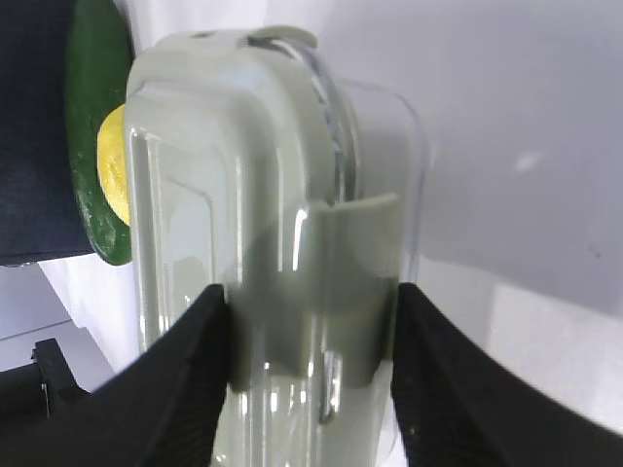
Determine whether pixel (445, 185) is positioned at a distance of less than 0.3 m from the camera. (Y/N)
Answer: Y.
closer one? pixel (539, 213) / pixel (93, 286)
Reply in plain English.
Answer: Looks like pixel (539, 213).
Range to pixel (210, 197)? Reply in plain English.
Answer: About 0.111 m.
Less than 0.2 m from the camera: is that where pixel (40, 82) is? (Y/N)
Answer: N.
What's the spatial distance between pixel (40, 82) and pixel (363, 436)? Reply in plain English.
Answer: Approximately 0.312 m.
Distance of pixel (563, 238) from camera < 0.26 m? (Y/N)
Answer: Y.
